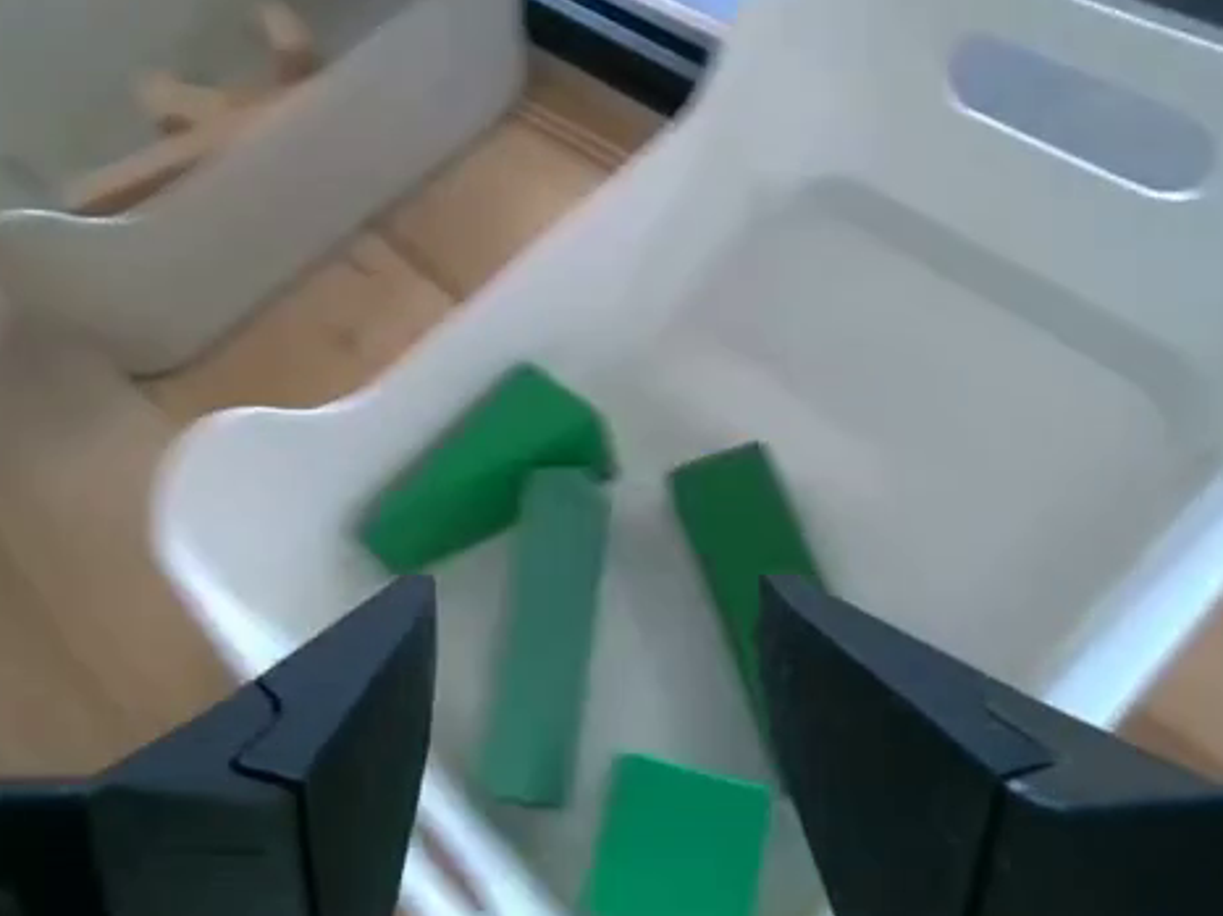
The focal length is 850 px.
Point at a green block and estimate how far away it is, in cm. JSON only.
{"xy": [534, 429], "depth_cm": 20.2}
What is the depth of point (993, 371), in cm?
21.4
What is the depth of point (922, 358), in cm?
22.0
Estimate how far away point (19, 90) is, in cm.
30.4
